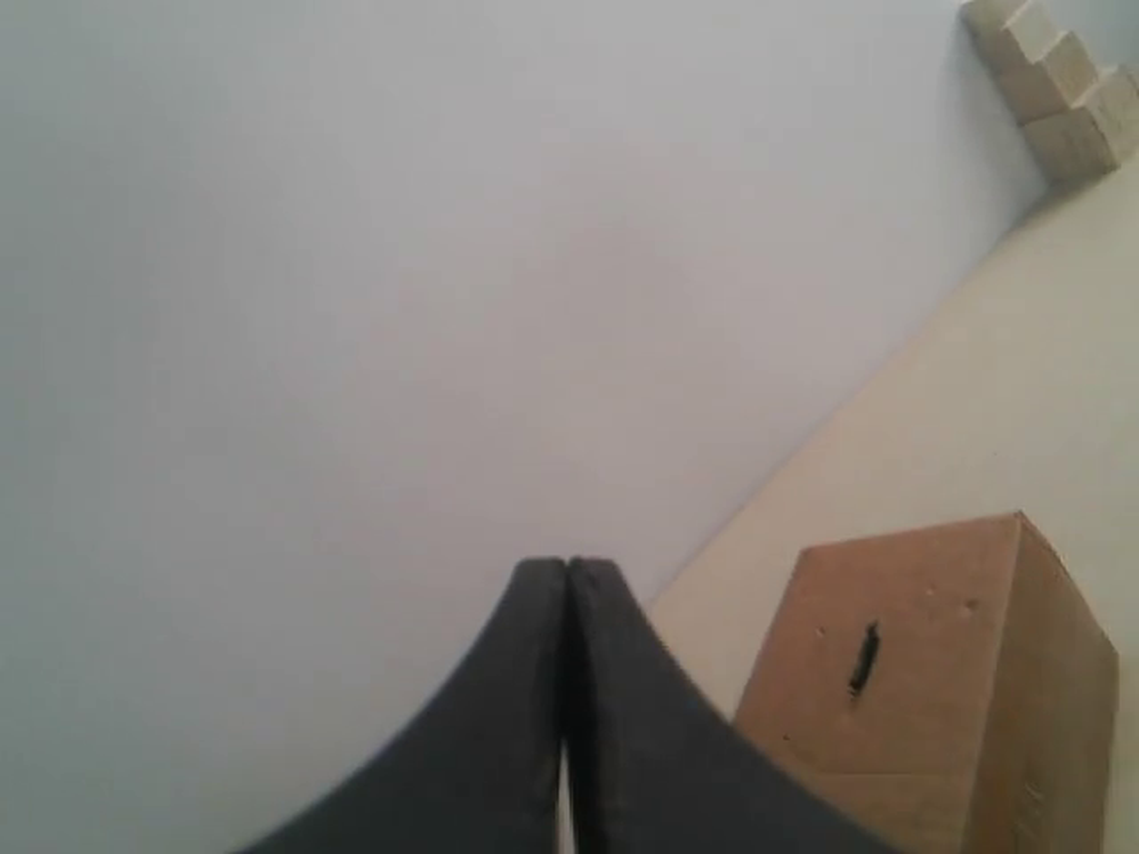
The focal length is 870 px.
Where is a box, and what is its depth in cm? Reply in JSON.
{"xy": [935, 684], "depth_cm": 38.5}
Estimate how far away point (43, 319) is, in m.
0.596
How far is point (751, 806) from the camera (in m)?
0.065
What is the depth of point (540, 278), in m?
0.746
